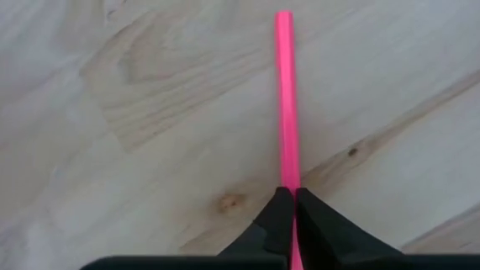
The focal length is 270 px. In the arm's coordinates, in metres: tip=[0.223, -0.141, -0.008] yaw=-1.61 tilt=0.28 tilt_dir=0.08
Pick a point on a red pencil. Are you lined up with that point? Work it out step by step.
Red pencil: at (286, 101)
Going straight down, the gripper lands at: (294, 199)
Offset right in the picture: about -0.004 m
Offset up in the picture: about 0.040 m
Picture right, in the arm's axes = (cos(yaw), sin(yaw)) = (cos(-1.61), sin(-1.61)) = (-0.039, -0.999)
Picture up, in the arm's axes = (-sin(yaw), cos(yaw)) = (0.999, -0.039)
Move = offset right * picture right + offset up * picture up = -0.004 * (-0.039, -0.999) + 0.040 * (0.999, -0.039) = (0.040, 0.002) m
Goal = tip + move = (0.223, -0.141) + (0.040, 0.002) = (0.263, -0.139) m
Distance to move = sqrt(0.040^2 + 0.002^2) = 0.040 m
Lined up (within 0.02 m)? 0.040 >= 0.02, so no
